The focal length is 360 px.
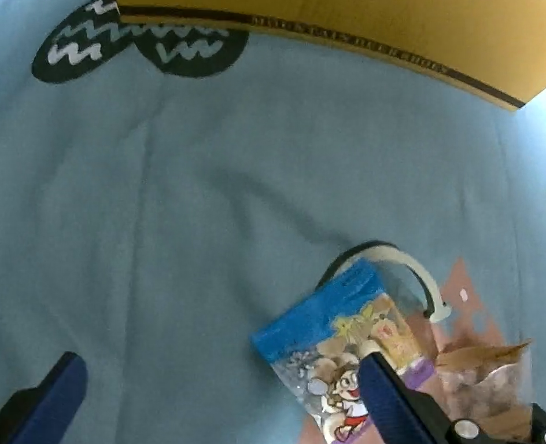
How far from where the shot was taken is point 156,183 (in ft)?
0.570

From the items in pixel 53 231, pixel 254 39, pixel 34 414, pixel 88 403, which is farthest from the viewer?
pixel 254 39

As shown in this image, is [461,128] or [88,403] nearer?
[88,403]

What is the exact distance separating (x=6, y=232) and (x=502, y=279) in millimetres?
299

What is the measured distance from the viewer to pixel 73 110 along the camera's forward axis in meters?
0.179

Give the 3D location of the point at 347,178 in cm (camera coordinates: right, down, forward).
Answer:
(4.2, -2.5, 19.5)

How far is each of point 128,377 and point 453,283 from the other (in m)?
0.183

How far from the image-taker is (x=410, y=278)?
184mm

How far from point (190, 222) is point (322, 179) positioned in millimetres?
74

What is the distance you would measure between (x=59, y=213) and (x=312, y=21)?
0.619 ft

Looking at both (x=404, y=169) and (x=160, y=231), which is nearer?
(x=160, y=231)

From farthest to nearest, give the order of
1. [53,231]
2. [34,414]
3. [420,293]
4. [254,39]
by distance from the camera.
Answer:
[254,39], [420,293], [53,231], [34,414]

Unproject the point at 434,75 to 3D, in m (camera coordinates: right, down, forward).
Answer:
(0.124, -0.111, 0.232)

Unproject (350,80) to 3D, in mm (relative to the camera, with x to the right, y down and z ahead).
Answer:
(53, -93, 218)

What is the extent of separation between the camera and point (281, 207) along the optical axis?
0.599 feet

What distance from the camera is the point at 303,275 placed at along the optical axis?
0.173 meters

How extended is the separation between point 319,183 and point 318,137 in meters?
0.029

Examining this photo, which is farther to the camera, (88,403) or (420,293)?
(420,293)

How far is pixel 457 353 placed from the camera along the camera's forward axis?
16.8cm

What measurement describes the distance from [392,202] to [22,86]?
24.2 cm

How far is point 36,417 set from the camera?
0.061m

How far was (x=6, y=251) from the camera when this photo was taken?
147 millimetres

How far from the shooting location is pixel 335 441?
147 mm
